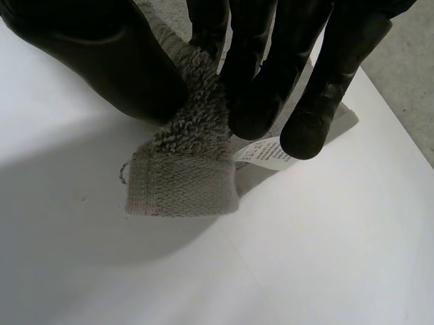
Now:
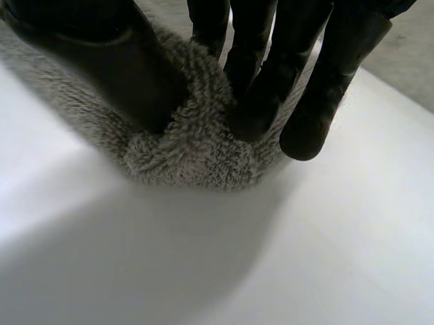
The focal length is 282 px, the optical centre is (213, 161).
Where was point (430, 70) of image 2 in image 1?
[394, 55]
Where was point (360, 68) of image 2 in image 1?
hidden
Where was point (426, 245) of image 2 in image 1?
[274, 195]
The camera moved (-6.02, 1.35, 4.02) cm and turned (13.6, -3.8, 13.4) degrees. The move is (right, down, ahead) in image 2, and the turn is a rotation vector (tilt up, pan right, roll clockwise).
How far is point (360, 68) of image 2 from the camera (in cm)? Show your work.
Same point in image 1: hidden, so can't triangulate
Estimated depth ≈ 57.8 cm
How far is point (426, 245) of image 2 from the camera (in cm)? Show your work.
Same point in image 1: (274, 195)
Lens distortion: small
With the camera's turn undone = (274, 195) rotated by (-13.6, 3.8, -13.4) degrees = (313, 248)
Shift in x = 313 − 426 = -113 px
Pixels from centre = 313 − 213 = 100 px
Depth = (focal length × move right − pixels from centre × move ahead) ÷ shift = (282 × (-6.02) − 100 × 4.02) ÷ (-113) = (-1697.64 − 402) ÷ (-113) = -2099.64 ÷ (-113) = 18.6 cm
